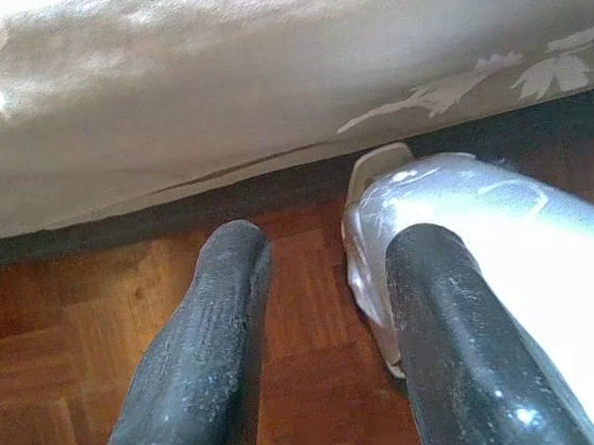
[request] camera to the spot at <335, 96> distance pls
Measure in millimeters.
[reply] around 184 mm
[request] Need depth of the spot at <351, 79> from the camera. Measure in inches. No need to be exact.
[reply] around 7 in
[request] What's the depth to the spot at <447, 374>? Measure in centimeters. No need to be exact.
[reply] around 6 cm
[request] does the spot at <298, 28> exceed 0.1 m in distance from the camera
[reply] yes
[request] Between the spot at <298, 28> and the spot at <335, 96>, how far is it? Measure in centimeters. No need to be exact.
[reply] around 4 cm
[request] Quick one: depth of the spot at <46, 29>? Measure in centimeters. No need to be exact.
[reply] around 14 cm
